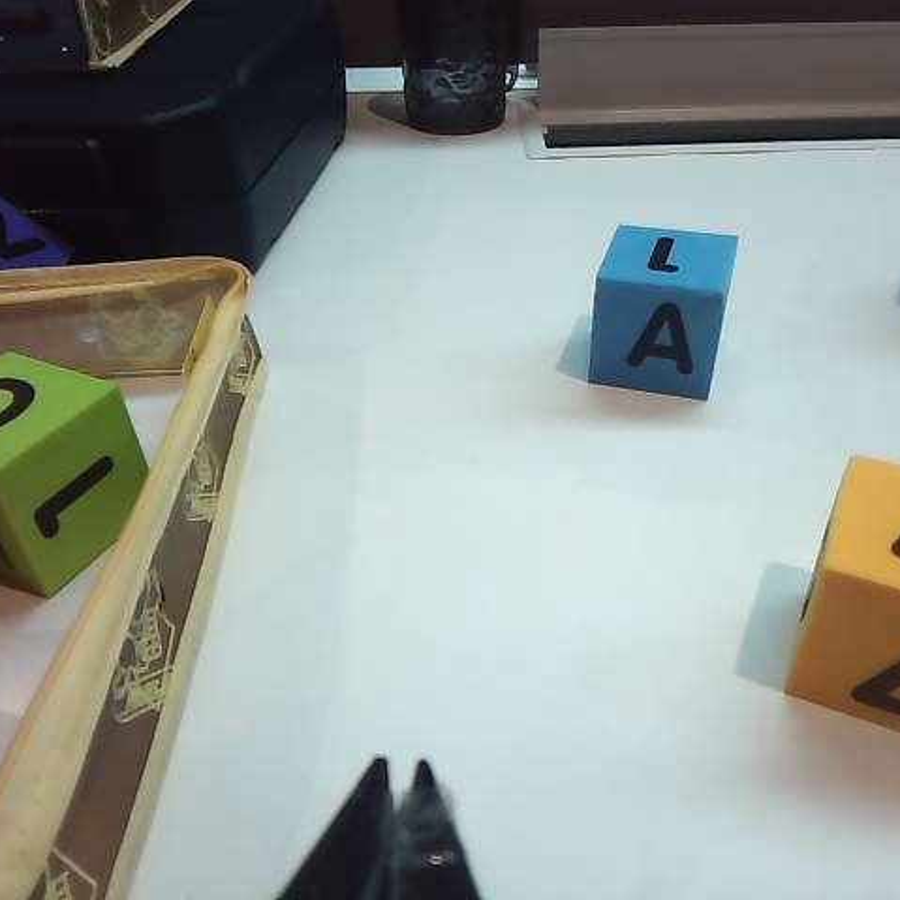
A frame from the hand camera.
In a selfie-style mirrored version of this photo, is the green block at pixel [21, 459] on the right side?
Yes
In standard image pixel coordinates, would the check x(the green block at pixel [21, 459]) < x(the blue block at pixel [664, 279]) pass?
Yes
